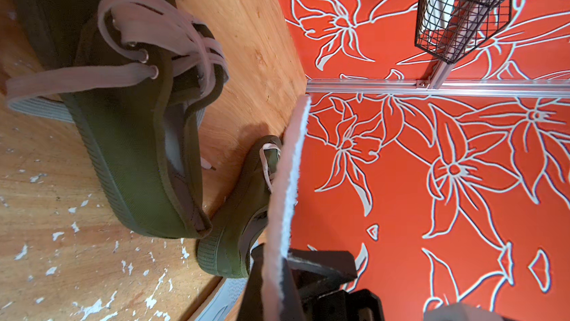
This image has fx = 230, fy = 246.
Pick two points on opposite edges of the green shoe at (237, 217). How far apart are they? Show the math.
True span: about 23.1 cm
Edges: (217, 275), (267, 136)
Span in pixels = sqrt((267 - 217)^2 + (275 - 136)^2) = 148 px
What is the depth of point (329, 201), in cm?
74.9
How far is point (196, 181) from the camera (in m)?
0.212
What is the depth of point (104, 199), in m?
0.189
